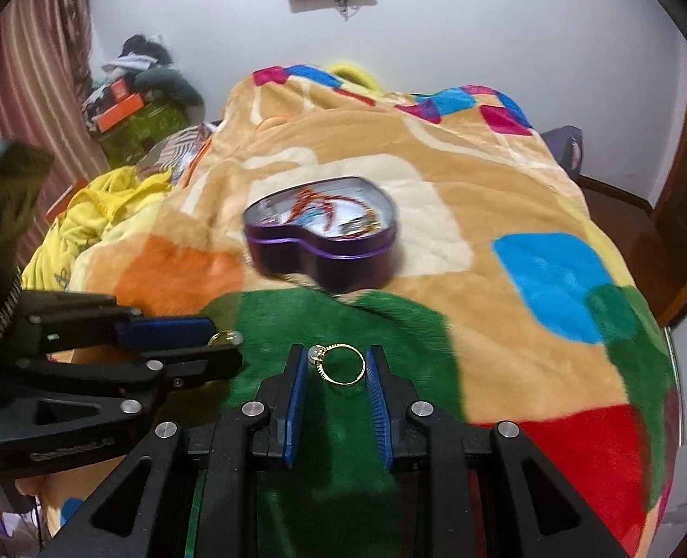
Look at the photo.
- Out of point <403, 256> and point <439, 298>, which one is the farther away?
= point <403, 256>
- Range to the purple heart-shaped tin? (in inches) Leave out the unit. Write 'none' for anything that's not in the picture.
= 5.8
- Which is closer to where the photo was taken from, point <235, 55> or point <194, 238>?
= point <194, 238>
